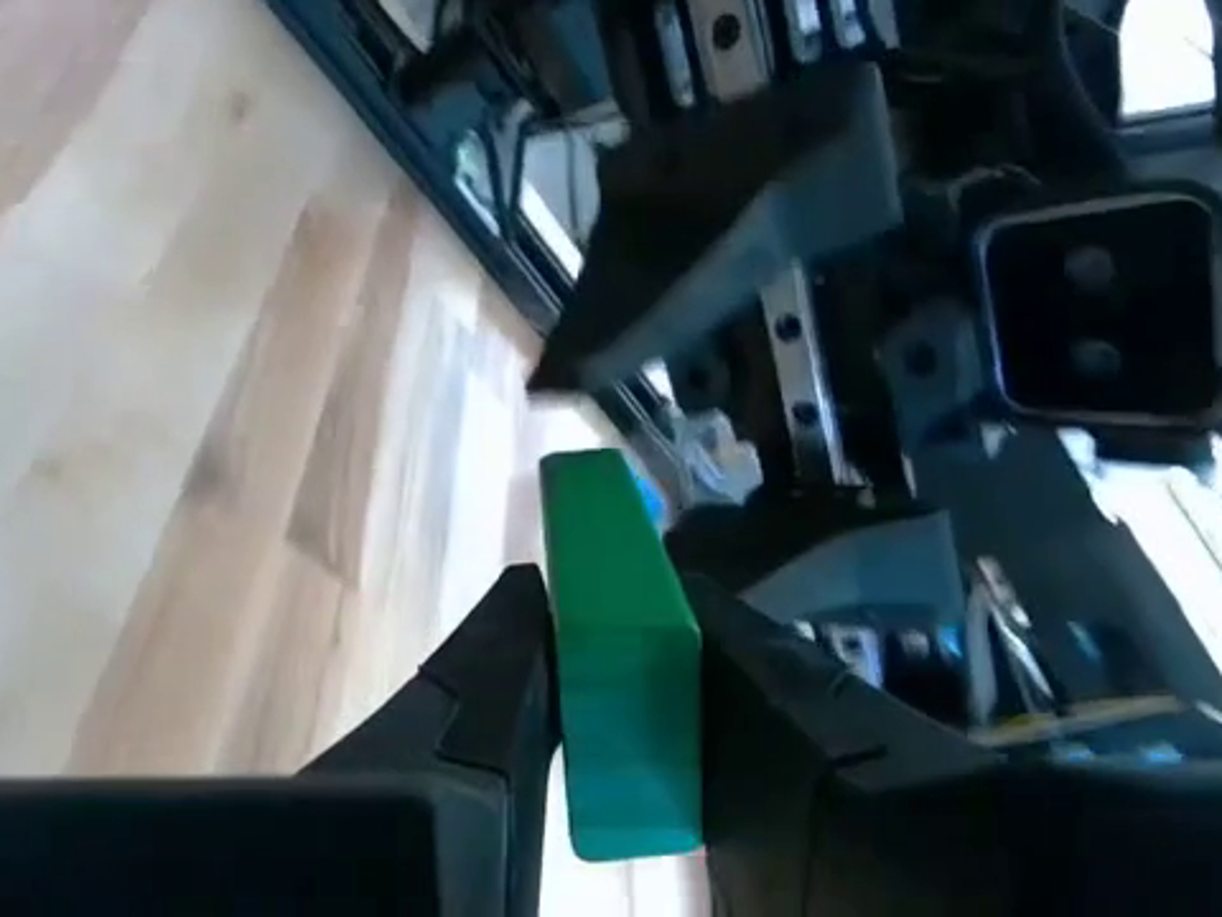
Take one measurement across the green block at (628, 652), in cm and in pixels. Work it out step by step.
Physical span ≈ 1.5 cm
Opposite edges: (557, 659), (699, 647)
Span in pixels = √((699 − 557)² + (659 − 647)²) = 143 px
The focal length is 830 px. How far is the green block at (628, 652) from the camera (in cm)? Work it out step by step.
Depth = focal length × physical span ÷ span in pixels = 830 × 1.5 ÷ 143 = 8.7 cm
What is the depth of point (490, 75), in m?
0.47
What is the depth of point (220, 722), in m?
0.25
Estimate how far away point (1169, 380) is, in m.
0.15
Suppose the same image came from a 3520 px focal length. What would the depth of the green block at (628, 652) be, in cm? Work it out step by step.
Depth = focal length × physical span ÷ span in pixels = 3520 × 1.5 ÷ 143 = 36.9 cm
